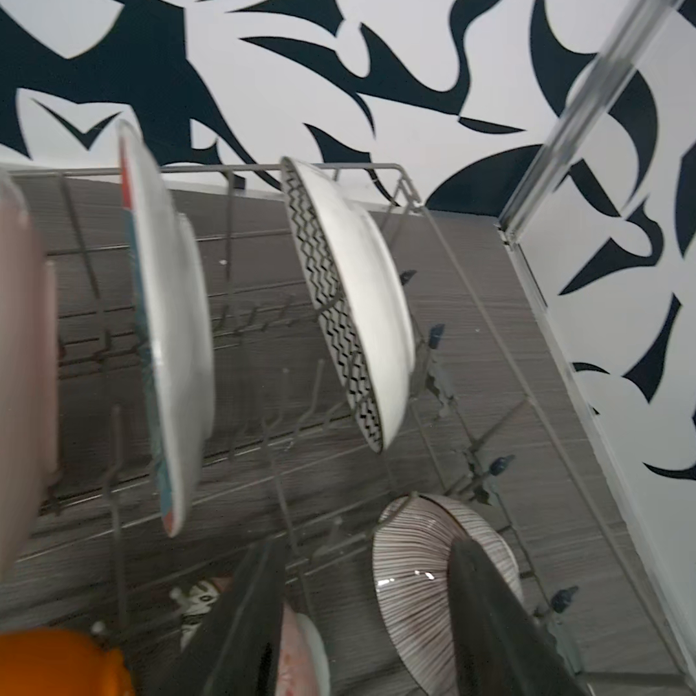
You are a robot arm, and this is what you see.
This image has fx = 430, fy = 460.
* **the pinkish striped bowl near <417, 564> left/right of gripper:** Right.
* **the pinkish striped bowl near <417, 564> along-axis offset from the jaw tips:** 13.3 centimeters.
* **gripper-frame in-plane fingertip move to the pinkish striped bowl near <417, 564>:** Right 2.7 centimeters, down 19.1 centimeters.
